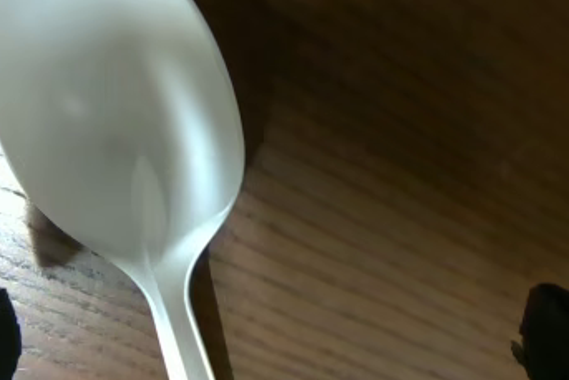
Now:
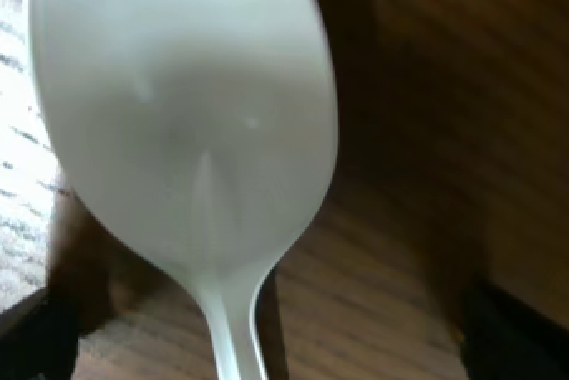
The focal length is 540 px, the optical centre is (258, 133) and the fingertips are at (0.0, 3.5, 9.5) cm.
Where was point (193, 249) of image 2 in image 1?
[131, 239]
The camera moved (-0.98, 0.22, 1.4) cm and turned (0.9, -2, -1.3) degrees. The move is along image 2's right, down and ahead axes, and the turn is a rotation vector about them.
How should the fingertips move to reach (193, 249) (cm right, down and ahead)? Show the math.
Same point in image 1: (131, 239)
Lens distortion: small
With the camera's turn undone = (131, 239) rotated by (-0.9, 2, 1.3) degrees = (148, 244)
Disparity in x = 148 - 193 = -45 px
Pixels from centre = 148 - 258 = -110 px
Depth = (focal length * move right - pixels from centre * move ahead) / disparity = (540 * (-0.98) - (-110) * 1.4) / (-45) = (-529.2 - (-154)) / (-45) = -375.2 / (-45) = 8.3 cm
Right of the camera = (x - centre x) * depth / focal length = (193 - 258) * 8.3 / 540 = -1.0 cm
Down from the camera = (y - centre y) * depth / focal length = (249 - 133) * 8.3 / 540 = 1.8 cm
From the fingertips = (right, down, depth) - fingertips = (-1.0, 1.8, 8.3) - (0.0, 3.5, 9.5) = (-1.0, -1.7, -1.2) cm
Between the fingers? no
